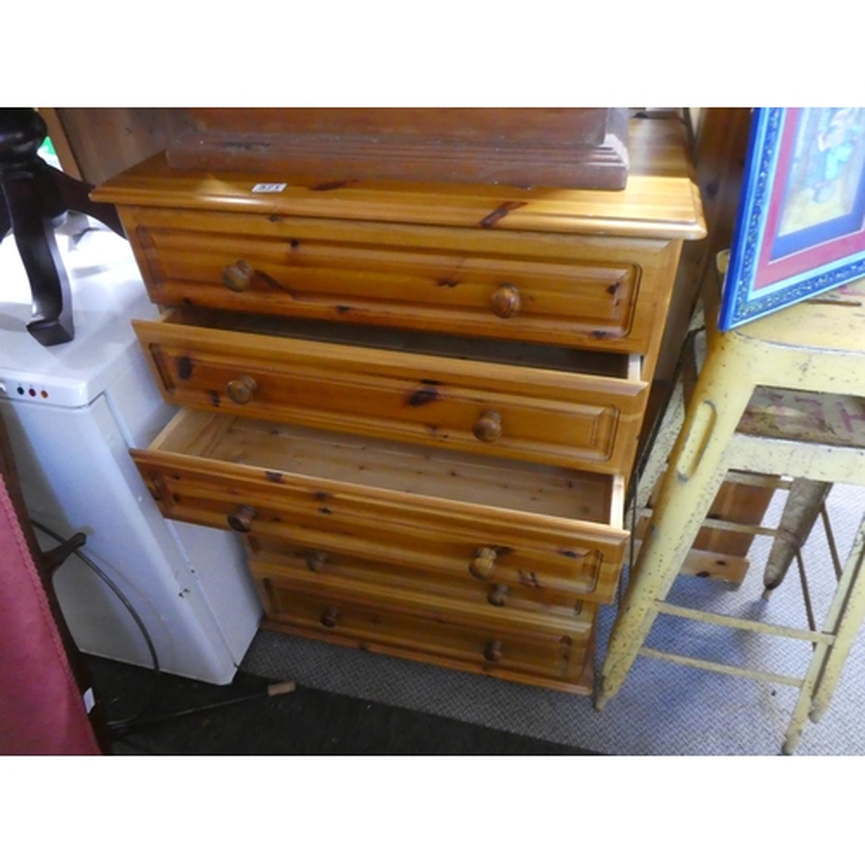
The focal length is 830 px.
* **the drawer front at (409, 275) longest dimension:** 74.2cm.
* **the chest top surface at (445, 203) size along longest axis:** 81.3cm.
